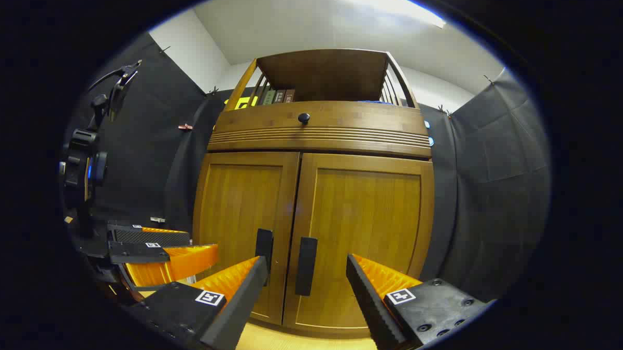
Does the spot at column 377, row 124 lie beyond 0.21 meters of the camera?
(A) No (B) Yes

B

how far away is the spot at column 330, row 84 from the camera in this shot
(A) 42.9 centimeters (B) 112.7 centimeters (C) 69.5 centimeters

C

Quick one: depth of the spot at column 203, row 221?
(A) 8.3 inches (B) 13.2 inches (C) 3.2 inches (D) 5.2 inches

B

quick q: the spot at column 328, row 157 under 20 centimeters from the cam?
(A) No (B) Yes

A

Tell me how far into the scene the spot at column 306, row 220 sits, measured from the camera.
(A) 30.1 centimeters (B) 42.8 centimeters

A

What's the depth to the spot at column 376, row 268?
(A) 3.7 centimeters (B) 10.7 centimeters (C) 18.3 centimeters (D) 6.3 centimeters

B

